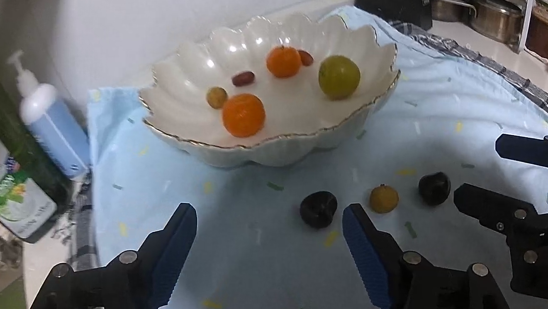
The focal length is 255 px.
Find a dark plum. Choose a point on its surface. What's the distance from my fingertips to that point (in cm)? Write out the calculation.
Where the fingertips would meet: pixel (268, 206), depth ≈ 13.1 cm
Dark plum: pixel (319, 208), depth ≈ 17.8 cm
Forward = object depth − fingertip depth = 17.8 − 13.1 = 4.7 cm
Right of the fingertips ≈ 3.7 cm
Down from the fingertips ≈ 1.5 cm
Total distance = √(forward² + right² + down²) = √(4.7² + 3.7² + 1.5²) = 6.2 cm
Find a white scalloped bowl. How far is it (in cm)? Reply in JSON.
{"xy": [172, 91], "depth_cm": 29.8}
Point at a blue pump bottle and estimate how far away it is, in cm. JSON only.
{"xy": [52, 124], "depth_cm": 21.0}
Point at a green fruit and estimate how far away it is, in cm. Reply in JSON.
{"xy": [338, 77], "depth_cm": 25.8}
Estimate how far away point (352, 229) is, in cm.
9.9
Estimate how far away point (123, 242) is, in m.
0.191
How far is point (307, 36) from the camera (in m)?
0.352
